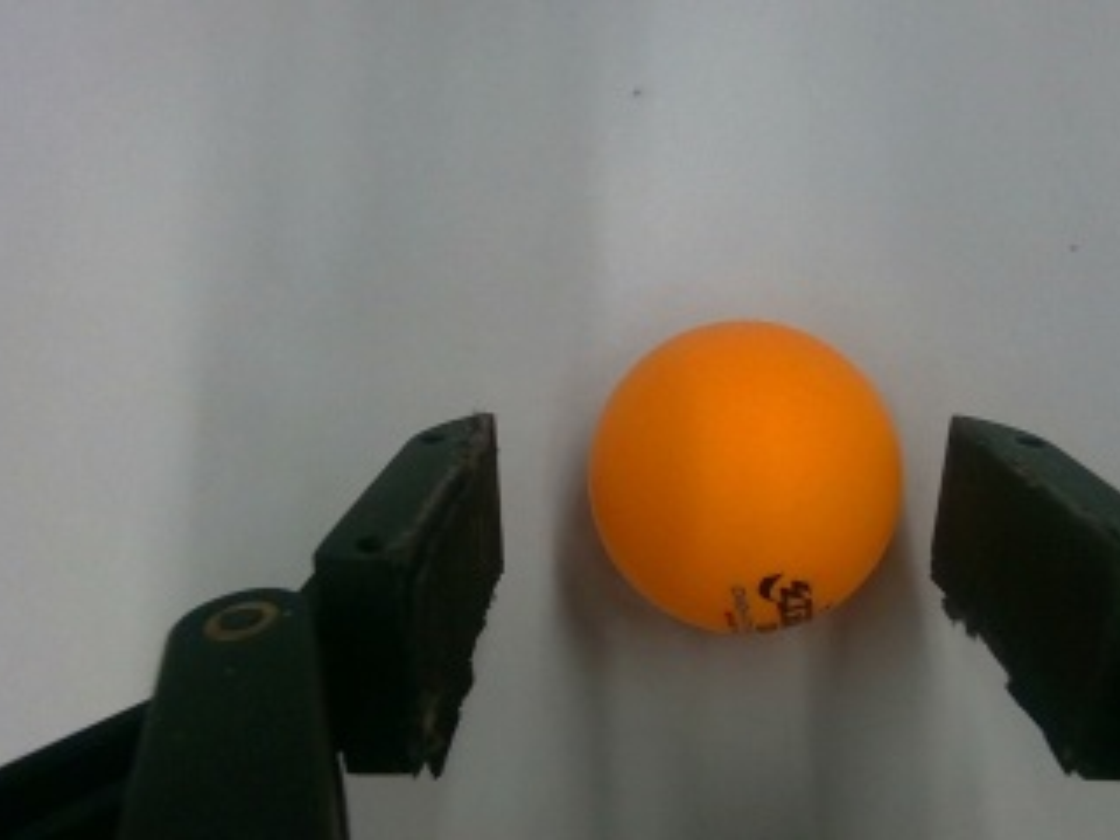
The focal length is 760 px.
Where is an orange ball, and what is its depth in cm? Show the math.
Location: (743, 463)
Opposite edges: (589, 477), (901, 477)
Apparent size = 901 - 589 = 312 px
True size ~ 3.9 cm
Depth = focal length * true size / apparent size = 760 * 3.9 / 312 = 9.5 cm
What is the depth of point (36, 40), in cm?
15.1
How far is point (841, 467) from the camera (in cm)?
8.7
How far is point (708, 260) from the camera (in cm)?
12.9
